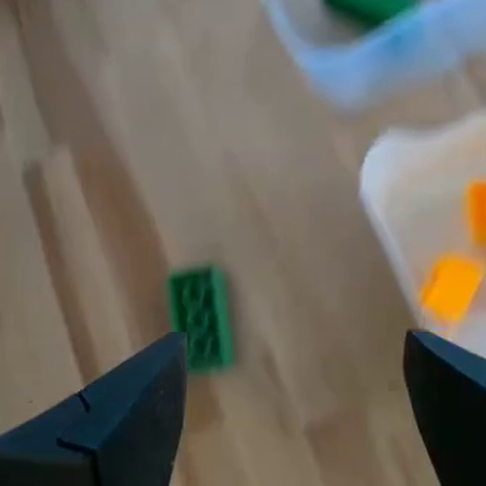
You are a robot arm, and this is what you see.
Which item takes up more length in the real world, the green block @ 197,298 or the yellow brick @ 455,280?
the green block
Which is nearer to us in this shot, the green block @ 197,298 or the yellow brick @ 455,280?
the yellow brick
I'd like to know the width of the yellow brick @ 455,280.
~22 millimeters
